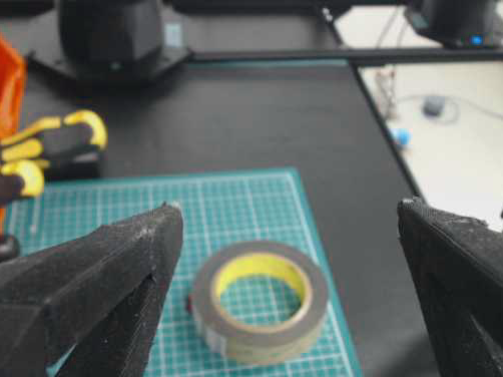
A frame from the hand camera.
**Estimate the camera's range to the foam. A rough figure will do.**
51 centimetres

**How wide does the foam measure? A rough figure will do.**
12 centimetres

